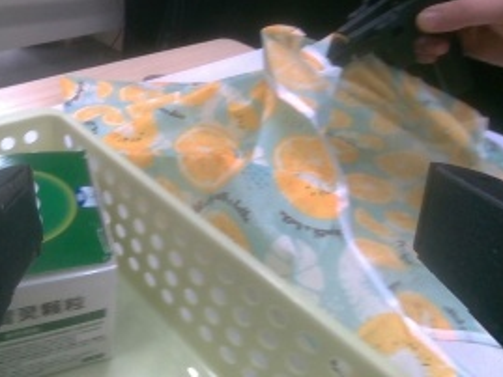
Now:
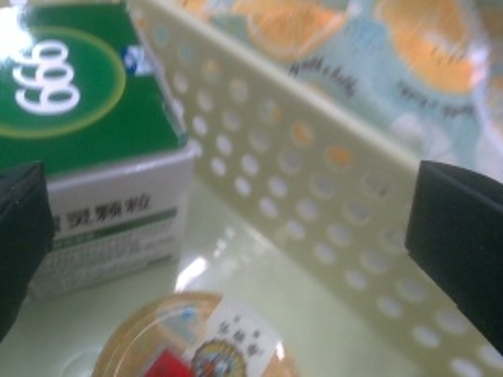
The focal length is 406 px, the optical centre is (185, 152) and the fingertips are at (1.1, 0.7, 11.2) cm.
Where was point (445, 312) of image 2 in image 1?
out of view
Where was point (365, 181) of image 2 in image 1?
[246, 294]
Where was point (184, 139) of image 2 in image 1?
[109, 255]
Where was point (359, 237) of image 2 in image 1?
[247, 339]
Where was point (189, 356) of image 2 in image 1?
out of view
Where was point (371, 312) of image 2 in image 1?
out of view
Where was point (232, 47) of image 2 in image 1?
[156, 189]
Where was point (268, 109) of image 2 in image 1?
[180, 236]
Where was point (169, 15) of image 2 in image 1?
[115, 163]
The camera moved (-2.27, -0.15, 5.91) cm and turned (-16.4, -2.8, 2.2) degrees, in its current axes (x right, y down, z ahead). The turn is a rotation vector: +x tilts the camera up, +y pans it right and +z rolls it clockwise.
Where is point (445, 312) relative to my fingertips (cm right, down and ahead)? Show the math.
Same point in image 1: out of view, so can't triangulate
Depth by eye ≈ 13.6 cm
Right of the camera = (x - centre x) × depth / focal length = (445 - 185) × 13.6 / 406 = 8.7 cm
Down from the camera = (y - centre y) × depth / focal length = (312 - 152) × 13.6 / 406 = 5.4 cm
From the fingertips = (right, down, depth) - fingertips = (8.7, 5.4, 13.6) - (1.1, 0.7, 11.2) = (7.6, 4.7, 2.4) cm
Between the fingers? no
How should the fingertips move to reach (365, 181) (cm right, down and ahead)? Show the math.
Same point in image 1: (246, 294)
Lens distortion: small
Corrected for the turn = (246, 294) rotated by (16.4, 2.8, -2.2) degrees = (266, 170)
Shift in x = 266 - 365 = -99 px
Pixels from centre = 266 - 185 = 81 px
Depth = (focal length × move right - pixels from centre × move ahead) / shift = (406 × (-2.27) - 81 × 5.91) / (-99) = (-921.62 - 478.71) / (-99) = -1400.33 / (-99) = 14.1 cm
Right of the camera = (x - centre x) × depth / focal length = (365 - 185) × 14.1 / 406 = 6.3 cm
Down from the camera = (y - centre y) × depth / focal length = (181 - 152) × 14.1 / 406 = 1.0 cm
From the fingertips = (right, down, depth) - fingertips = (6.3, 1.0, 14.1) - (1.1, 0.7, 11.2) = (5.2, 0.3, 2.9) cm
Between the fingers? no
